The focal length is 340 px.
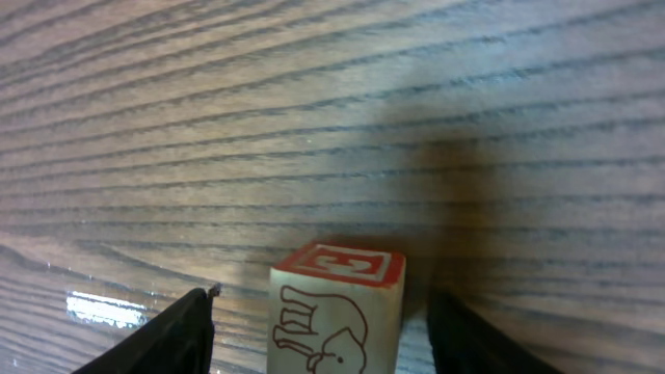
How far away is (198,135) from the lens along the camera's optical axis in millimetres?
116

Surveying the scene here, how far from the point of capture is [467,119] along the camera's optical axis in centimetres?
9.1

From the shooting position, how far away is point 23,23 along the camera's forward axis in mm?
136

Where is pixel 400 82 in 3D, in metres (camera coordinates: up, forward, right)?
(0.029, 0.095, 0.020)

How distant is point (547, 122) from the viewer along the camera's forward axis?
0.085 metres

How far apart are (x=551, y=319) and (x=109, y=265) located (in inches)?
6.10

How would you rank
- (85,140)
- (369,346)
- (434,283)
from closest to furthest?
(369,346)
(434,283)
(85,140)

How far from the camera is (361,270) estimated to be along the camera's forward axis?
3.32 inches

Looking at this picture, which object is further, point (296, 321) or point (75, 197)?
point (75, 197)

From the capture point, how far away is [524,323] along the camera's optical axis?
0.299 ft

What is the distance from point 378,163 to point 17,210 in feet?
0.531

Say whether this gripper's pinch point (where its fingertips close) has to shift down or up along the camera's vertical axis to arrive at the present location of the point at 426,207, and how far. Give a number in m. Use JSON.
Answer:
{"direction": "up", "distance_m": 0.029}

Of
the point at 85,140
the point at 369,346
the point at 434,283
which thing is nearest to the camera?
the point at 369,346

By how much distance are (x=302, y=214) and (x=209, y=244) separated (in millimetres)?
38

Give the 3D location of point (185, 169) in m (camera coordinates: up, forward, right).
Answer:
(0.006, 0.119, -0.051)

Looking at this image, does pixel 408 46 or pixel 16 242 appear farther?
pixel 16 242

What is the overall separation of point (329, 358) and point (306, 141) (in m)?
0.061

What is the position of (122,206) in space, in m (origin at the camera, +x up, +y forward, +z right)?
(-0.008, 0.130, -0.081)

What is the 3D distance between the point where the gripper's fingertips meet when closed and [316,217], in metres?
0.028

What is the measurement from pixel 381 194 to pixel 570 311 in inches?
2.28

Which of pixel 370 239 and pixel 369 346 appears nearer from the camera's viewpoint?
pixel 369 346

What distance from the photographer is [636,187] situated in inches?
3.17

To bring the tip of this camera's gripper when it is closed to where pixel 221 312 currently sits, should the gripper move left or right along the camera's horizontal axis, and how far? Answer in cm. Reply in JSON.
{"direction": "left", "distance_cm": 3.8}

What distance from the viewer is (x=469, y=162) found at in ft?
0.300

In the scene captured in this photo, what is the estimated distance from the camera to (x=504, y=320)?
9.3cm

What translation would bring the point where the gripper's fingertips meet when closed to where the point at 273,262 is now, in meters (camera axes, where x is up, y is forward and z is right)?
(0.009, 0.018, -0.018)

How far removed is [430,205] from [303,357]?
2.05 inches
